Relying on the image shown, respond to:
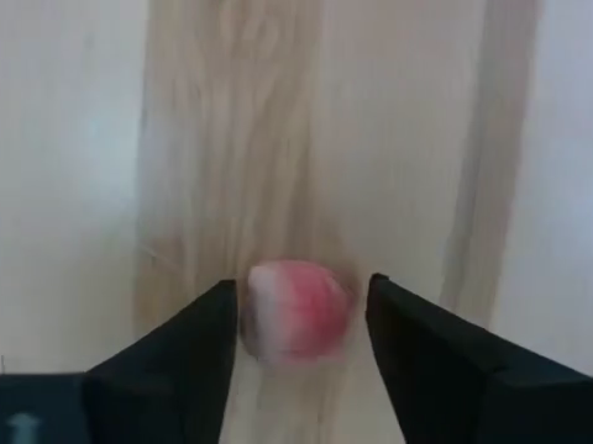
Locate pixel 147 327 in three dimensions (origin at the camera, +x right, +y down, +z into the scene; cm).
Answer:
(-4.3, 3.1, 11.2)

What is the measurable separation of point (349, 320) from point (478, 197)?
0.051 meters

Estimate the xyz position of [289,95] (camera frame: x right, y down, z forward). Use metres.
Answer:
(-0.002, -0.035, 0.110)

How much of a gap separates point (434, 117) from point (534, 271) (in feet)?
0.179

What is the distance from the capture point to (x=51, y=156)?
0.344ft

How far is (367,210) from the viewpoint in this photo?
4.56 inches

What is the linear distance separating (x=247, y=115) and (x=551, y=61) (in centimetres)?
8.6

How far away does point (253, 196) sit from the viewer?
112mm

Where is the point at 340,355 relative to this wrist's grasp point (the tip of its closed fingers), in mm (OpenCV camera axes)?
(12, 19, 10)

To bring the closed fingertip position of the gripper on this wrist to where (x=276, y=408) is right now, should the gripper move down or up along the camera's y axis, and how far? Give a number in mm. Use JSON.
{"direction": "down", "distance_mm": 36}

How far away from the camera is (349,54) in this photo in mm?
111

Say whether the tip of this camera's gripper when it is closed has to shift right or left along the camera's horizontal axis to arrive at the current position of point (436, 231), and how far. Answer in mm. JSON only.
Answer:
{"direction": "right", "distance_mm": 39}

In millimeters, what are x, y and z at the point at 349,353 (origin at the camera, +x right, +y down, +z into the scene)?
(15, 39, 120)

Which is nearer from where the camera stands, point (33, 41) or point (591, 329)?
point (33, 41)

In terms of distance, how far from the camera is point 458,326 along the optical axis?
0.254 ft

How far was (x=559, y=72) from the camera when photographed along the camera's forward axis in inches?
4.63

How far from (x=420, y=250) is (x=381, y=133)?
35 millimetres

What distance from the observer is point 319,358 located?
4.17 inches

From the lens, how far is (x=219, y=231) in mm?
112

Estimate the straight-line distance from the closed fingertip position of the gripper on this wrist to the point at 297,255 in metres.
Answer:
0.012

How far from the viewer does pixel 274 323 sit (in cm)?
10.3

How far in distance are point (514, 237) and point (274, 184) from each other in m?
0.071

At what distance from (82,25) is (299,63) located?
5.9 cm

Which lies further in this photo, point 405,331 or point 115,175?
point 115,175
